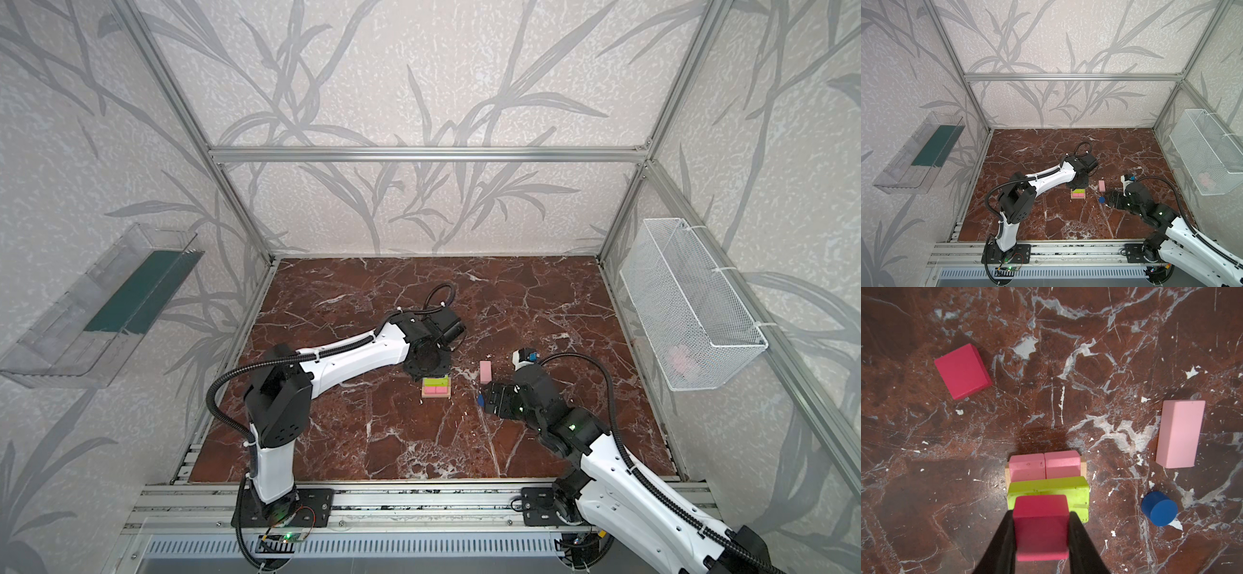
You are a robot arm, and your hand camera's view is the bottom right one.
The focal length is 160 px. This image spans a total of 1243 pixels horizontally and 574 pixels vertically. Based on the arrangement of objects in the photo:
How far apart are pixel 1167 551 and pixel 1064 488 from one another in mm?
187

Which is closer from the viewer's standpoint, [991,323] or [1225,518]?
[991,323]

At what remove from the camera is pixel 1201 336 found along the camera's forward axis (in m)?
0.152

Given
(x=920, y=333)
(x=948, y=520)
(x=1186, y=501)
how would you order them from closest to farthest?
(x=920, y=333) < (x=948, y=520) < (x=1186, y=501)

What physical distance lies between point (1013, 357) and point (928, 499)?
0.500ft

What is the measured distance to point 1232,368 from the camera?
0.163 m

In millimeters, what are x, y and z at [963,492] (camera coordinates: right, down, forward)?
(-89, 58, 157)

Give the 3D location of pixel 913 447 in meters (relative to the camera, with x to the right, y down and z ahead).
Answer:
(-0.127, 0.014, 0.142)

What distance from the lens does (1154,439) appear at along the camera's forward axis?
169 mm

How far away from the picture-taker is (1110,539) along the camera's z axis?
0.190 metres

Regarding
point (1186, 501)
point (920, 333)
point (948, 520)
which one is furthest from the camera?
point (1186, 501)

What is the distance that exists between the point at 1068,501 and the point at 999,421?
3.42 inches

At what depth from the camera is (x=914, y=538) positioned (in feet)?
0.527

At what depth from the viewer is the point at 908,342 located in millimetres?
124

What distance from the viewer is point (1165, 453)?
0.526ft

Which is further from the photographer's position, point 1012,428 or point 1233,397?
point 1233,397

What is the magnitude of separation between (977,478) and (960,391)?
7.9 cm

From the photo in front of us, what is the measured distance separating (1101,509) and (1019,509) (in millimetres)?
125

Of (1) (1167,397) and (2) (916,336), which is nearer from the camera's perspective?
(2) (916,336)

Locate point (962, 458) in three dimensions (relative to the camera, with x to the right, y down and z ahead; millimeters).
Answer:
(-85, 25, 149)

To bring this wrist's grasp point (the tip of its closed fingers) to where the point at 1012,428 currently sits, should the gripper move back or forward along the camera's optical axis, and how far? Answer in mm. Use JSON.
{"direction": "forward", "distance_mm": 55}

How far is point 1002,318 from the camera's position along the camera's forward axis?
0.129m

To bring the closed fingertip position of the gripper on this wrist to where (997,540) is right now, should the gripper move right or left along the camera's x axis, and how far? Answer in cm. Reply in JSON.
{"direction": "left", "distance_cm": 2.0}

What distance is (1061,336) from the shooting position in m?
0.137

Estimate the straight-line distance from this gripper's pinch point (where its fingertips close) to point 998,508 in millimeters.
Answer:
91

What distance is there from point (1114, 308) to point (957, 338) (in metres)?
0.134

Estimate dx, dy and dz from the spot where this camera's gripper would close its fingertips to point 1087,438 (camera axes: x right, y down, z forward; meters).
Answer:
(0.039, -0.044, 0.066)
